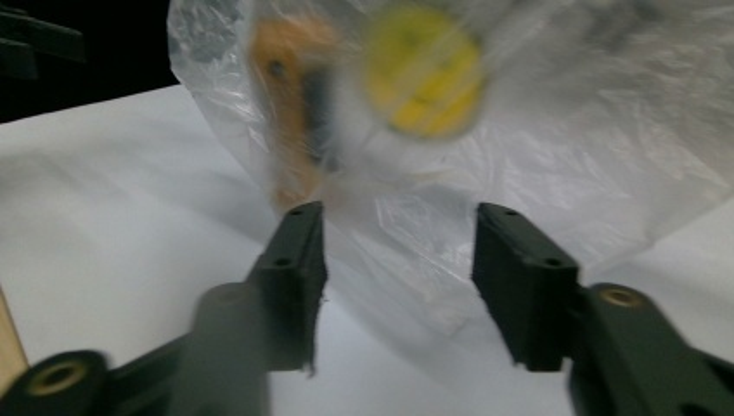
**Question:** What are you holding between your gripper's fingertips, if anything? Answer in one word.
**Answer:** Nothing

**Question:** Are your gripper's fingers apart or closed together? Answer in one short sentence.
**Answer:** The gripper's fingers are apart.

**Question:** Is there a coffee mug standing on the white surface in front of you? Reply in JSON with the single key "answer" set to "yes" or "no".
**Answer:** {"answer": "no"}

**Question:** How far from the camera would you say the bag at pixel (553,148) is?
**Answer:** Around 0.184 m.

